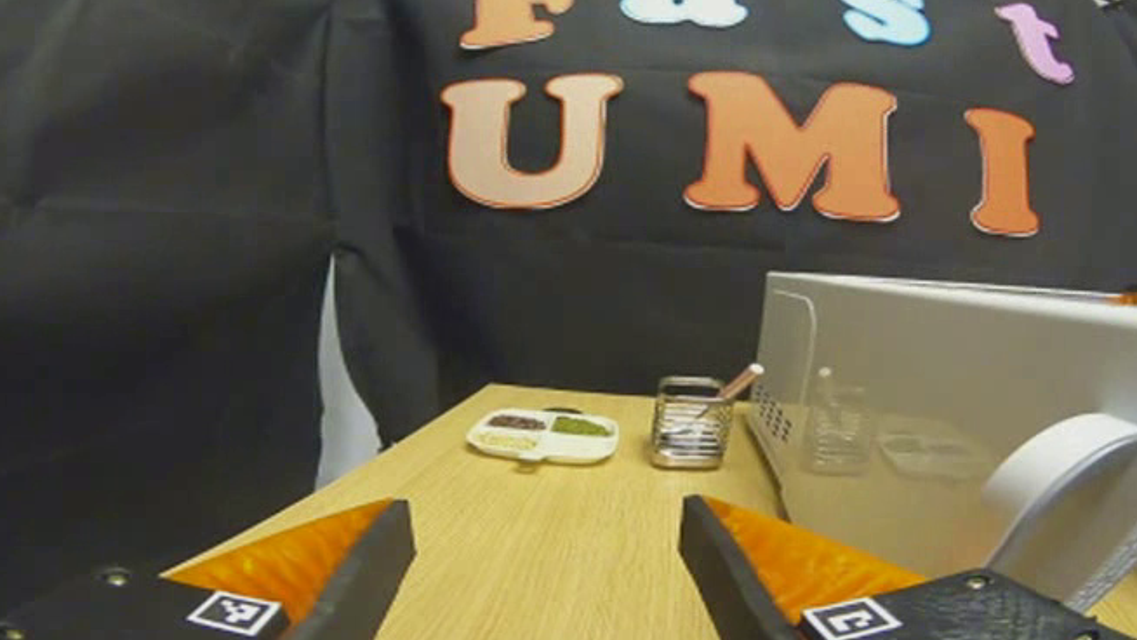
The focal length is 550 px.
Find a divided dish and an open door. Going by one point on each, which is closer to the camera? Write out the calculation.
Divided dish: at (545, 433), depth ~ 62.3 cm
Open door: at (953, 386), depth ~ 21.3 cm
Depths: 21.3 < 62.3
Closer: open door
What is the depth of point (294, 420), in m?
0.988
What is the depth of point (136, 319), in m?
0.643
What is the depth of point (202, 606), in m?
0.074
